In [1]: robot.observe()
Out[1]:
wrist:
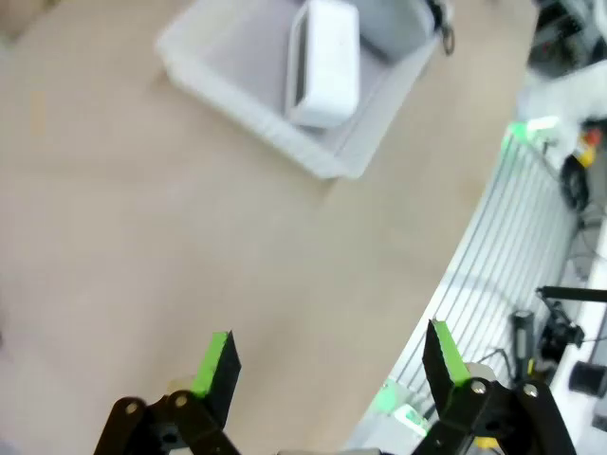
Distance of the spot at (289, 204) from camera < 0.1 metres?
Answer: no
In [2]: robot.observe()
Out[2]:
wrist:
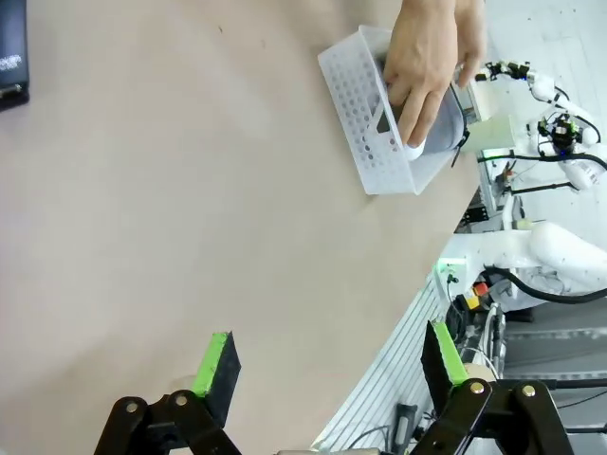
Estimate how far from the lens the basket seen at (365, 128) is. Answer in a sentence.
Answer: The basket seen at (365, 128) sits about 0.402 metres away.
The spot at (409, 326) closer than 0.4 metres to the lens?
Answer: no
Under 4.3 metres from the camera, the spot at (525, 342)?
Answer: yes
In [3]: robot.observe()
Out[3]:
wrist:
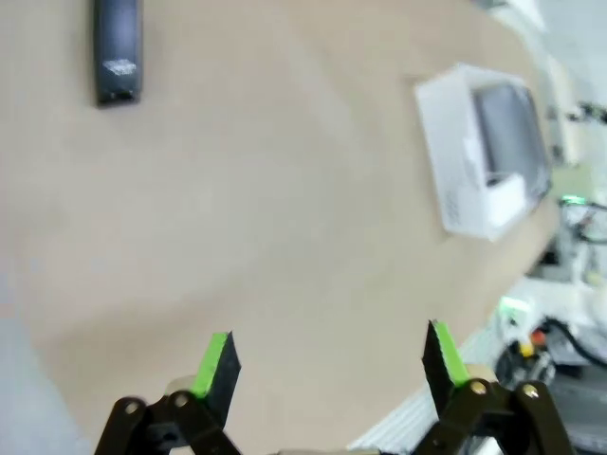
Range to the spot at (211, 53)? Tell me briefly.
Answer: Estimated at 0.242 metres.
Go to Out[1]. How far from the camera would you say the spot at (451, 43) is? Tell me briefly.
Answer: Around 0.437 metres.
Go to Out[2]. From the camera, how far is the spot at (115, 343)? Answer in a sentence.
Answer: The spot at (115, 343) sits about 0.200 metres away.
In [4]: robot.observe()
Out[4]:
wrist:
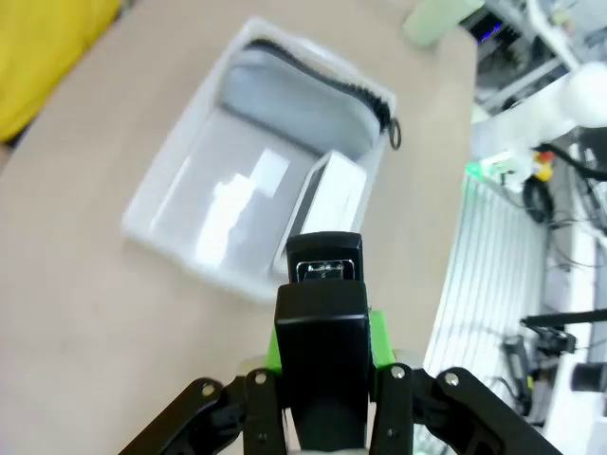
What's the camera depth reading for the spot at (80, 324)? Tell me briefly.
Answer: Around 0.295 metres.
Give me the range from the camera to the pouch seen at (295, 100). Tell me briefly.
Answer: 0.368 metres.
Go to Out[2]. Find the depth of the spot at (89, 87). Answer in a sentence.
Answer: It's roughly 0.190 metres from the lens.
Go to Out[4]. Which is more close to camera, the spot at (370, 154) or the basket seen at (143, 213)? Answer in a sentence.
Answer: Pretty sure it's the basket seen at (143, 213).
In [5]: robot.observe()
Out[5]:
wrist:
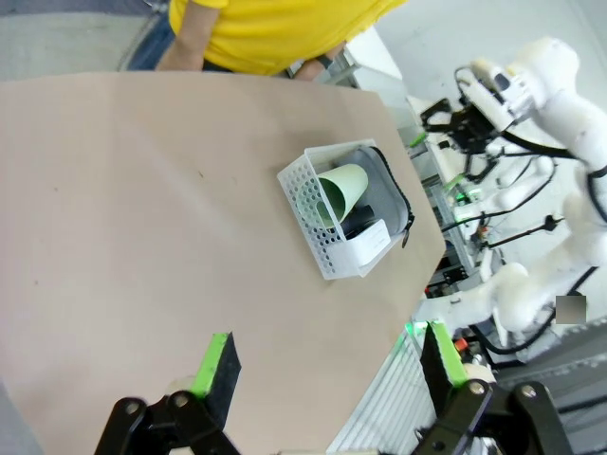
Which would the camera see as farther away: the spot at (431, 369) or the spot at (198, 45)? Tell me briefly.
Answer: Farther: the spot at (198, 45)
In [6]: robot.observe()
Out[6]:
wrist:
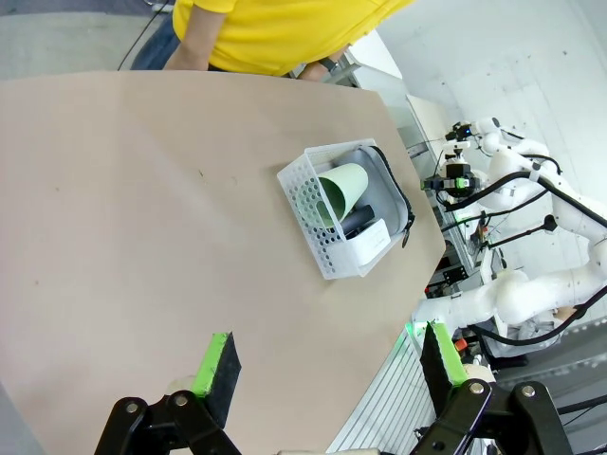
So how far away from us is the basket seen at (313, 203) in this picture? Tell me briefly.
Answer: Looks like 0.522 metres.
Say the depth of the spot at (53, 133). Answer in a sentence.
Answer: The depth is 0.278 metres.
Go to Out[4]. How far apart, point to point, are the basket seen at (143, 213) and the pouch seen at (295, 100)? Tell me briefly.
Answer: Roughly 0.208 metres in a straight line.
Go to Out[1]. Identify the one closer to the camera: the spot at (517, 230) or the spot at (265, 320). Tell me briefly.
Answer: The spot at (265, 320), it seems.
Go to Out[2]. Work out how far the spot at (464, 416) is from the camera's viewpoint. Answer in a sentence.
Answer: The spot at (464, 416) sits about 0.079 metres away.
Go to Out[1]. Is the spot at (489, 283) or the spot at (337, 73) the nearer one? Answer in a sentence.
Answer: The spot at (337, 73) is in front.
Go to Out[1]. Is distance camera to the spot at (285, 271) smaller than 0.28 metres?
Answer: no
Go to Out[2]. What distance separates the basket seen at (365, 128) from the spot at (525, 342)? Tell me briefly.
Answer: roughly 3.512 metres
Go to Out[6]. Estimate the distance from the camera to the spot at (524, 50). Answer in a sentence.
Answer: The camera is 2.302 metres from the spot at (524, 50).
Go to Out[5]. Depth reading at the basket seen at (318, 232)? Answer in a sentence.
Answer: That's 0.538 metres.
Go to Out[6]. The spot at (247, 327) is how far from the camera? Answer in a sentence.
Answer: That's 0.417 metres.
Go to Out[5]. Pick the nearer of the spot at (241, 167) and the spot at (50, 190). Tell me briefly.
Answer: the spot at (50, 190)
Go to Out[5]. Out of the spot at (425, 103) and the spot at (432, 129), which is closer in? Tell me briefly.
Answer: Going with the spot at (432, 129).
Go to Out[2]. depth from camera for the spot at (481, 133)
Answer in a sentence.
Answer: I'd say 0.785 metres.
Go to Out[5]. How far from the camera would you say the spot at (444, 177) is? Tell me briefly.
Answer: Estimated at 1.799 metres.
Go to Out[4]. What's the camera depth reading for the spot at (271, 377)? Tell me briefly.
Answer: 0.107 metres.
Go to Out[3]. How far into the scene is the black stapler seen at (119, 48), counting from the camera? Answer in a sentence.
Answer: The black stapler seen at (119, 48) sits about 0.164 metres away.
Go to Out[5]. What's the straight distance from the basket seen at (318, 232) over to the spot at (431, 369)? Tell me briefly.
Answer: Around 0.427 metres.
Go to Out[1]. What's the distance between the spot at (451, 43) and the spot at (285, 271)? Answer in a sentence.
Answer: My estimate is 0.429 metres.
